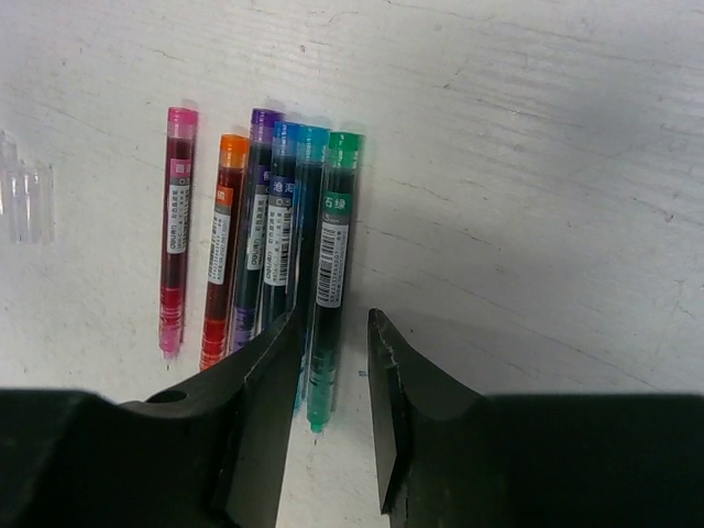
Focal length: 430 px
camera range to pixel (443, 252) (inches)	5
estimated depth of the green pen located at (330, 254) (inches)	6
pixel (150, 283) z-depth (inches)	8
depth reading for pixel (286, 133) (inches)	6
